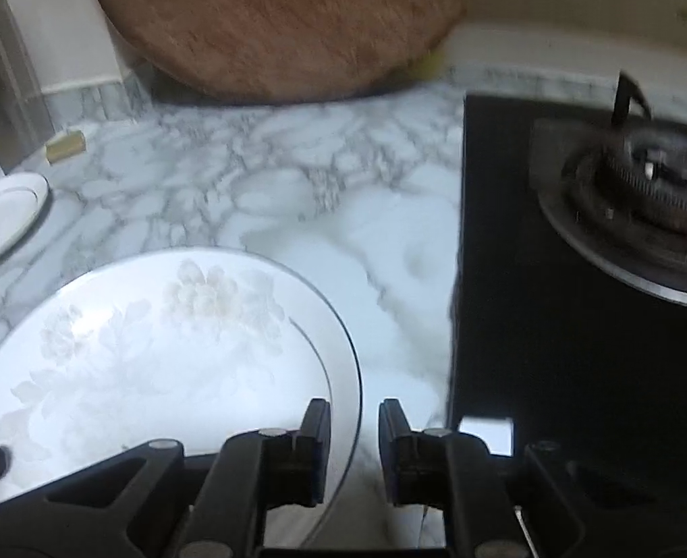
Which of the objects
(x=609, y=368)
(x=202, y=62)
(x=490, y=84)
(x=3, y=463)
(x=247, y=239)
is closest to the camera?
(x=3, y=463)

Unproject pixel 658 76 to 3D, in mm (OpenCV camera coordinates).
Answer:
(364, -239, 469)

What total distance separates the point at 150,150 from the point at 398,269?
288mm

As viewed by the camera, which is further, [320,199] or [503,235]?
[320,199]

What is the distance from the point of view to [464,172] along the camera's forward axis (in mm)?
360

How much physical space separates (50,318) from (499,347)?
23.7 centimetres

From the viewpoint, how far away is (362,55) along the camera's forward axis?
43.1 centimetres

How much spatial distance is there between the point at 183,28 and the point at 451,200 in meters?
0.302

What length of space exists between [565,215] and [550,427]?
15.6 centimetres

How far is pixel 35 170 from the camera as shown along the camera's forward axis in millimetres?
455

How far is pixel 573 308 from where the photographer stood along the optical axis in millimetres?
251

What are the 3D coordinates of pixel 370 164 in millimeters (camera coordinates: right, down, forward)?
(21, -89, 384)

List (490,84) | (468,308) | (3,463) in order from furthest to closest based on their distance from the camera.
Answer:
(490,84)
(468,308)
(3,463)

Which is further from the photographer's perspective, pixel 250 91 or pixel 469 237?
pixel 250 91

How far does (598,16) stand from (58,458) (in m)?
0.615

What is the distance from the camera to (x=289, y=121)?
0.452 meters

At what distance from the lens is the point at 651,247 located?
10.46 inches

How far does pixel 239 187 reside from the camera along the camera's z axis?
37.6 centimetres

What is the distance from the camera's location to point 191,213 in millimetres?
358

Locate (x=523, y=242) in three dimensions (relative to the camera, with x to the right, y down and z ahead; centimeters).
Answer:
(11.0, -2.3, 29.4)

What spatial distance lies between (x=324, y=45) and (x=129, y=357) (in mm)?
326

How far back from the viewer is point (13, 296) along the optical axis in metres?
0.310

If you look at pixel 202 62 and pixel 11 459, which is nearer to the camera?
pixel 11 459
